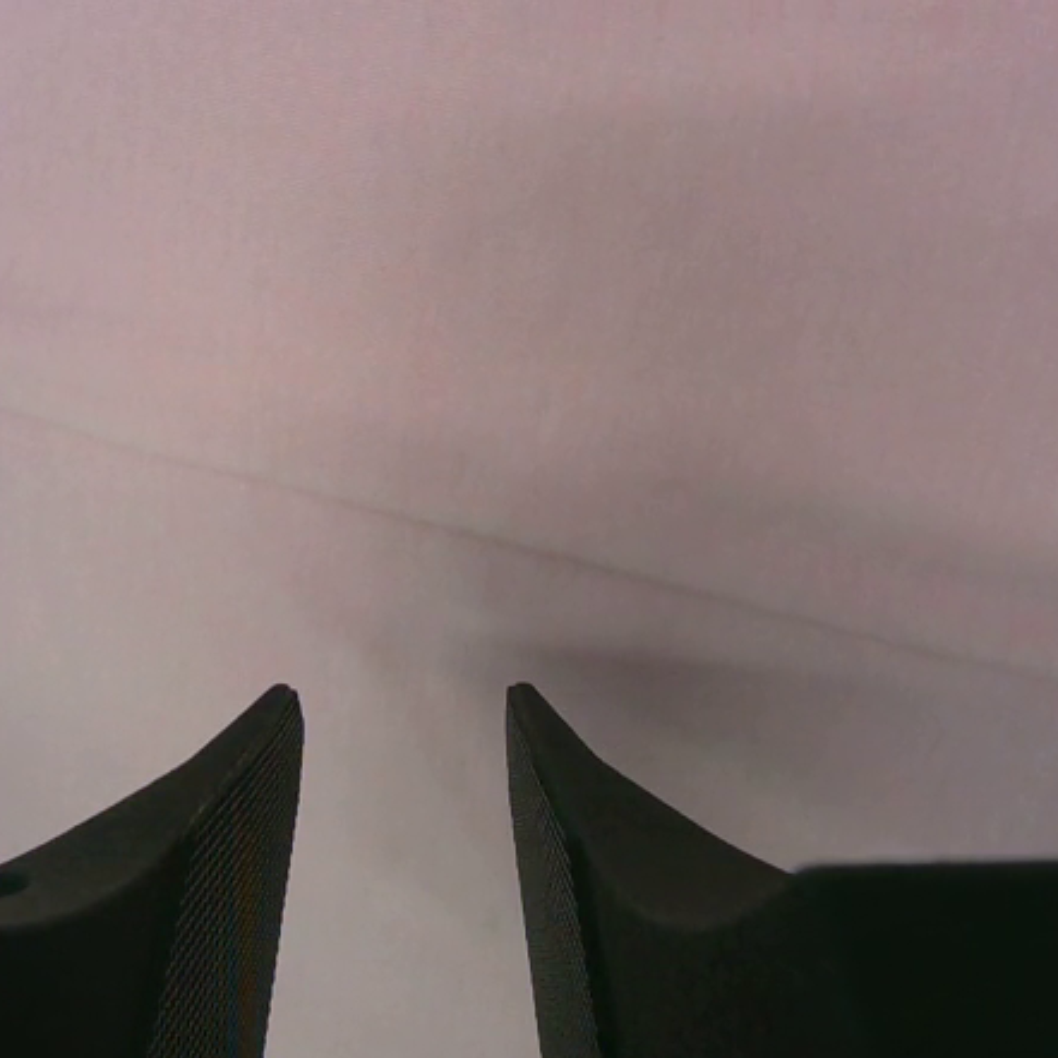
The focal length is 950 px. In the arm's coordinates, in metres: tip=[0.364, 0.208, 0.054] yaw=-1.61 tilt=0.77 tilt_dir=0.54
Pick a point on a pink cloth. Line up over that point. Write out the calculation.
Pink cloth: at (694, 365)
Spot straight below the gripper: (488, 646)
Offset right in the image ≈ 0.036 m
Offset up in the image ≈ 0.051 m
Image right, in the arm's axes = (cos(yaw), sin(yaw)) = (cos(-1.61), sin(-1.61)) = (-0.039, -0.999)
Image up, in the arm's axes = (-sin(yaw), cos(yaw)) = (0.999, -0.039)
Move = offset right × image right + offset up × image up = 0.036 × (-0.039, -0.999) + 0.051 × (0.999, -0.039) = (0.050, -0.038) m
Goal = tip + move = (0.364, 0.208) + (0.050, -0.038) = (0.414, 0.170) m
Distance to move = √(0.050² + (-0.038)²) = 0.063 m
Lined up to begin with (within 0.02 m)? 0.063 ≥ 0.02, so no
